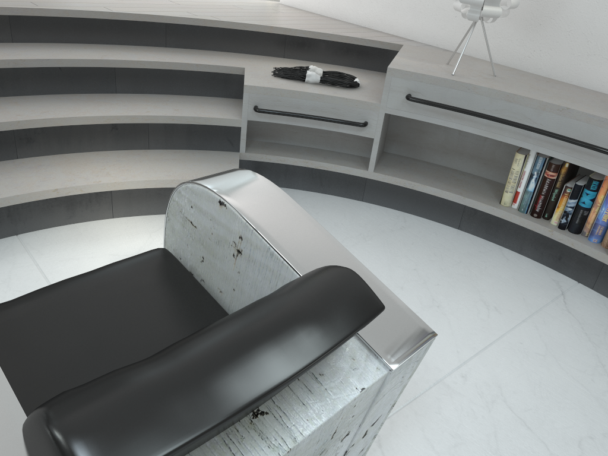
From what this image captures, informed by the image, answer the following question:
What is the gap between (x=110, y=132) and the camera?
246 centimetres

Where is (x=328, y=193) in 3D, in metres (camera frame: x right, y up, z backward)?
(0.13, 0.10, -2.75)

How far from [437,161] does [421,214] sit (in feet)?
1.22

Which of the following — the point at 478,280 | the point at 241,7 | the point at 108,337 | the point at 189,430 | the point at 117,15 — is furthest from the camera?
the point at 241,7

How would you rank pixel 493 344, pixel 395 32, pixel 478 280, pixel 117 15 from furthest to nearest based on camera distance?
pixel 395 32 > pixel 117 15 > pixel 478 280 > pixel 493 344

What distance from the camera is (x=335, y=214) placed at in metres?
2.57

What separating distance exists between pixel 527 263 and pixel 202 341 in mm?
2030

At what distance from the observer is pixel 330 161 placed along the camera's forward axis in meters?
2.71

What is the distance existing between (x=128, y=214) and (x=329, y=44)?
5.11 ft

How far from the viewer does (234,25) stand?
3030 mm

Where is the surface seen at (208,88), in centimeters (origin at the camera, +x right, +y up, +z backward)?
(-51, 67, -284)

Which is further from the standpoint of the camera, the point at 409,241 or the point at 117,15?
the point at 117,15

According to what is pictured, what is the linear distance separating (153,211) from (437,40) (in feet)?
6.24

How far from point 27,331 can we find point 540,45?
2580mm

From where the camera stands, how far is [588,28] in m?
2.45

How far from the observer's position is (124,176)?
2.27 m

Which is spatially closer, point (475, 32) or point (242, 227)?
point (242, 227)

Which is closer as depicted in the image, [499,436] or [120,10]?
[499,436]

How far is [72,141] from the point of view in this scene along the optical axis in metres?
2.40

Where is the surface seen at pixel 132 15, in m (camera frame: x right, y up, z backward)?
(-0.94, 1.08, -2.89)

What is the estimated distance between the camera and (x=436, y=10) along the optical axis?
3032 mm

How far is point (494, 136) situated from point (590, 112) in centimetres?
39

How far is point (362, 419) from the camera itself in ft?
3.32
